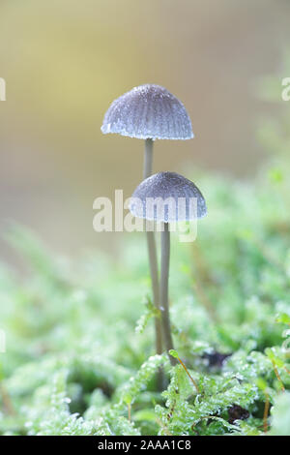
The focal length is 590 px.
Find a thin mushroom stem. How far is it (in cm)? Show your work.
Position in the image: (153, 253)
Edges: (147, 140), (159, 353)
Size in pixels = sqrt((159 - 147)^2 + (353 - 140)^2) = 213 px
True size ≈ 3.5 cm
Depth = focal length * true size / size in pixels = 590 * 3.5 / 213 = 9.7 cm
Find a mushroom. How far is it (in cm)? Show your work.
Position in the image: (149, 127)
Edges: (147, 84), (159, 351)
Size in pixels = sqrt((159 - 147)^2 + (351 - 84)^2) = 267 px
True size ≈ 4.0 cm
Depth = focal length * true size / size in pixels = 590 * 4.0 / 267 = 8.8 cm
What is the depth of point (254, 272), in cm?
13.9
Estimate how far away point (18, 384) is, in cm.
11.4
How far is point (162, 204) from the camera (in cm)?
8.4
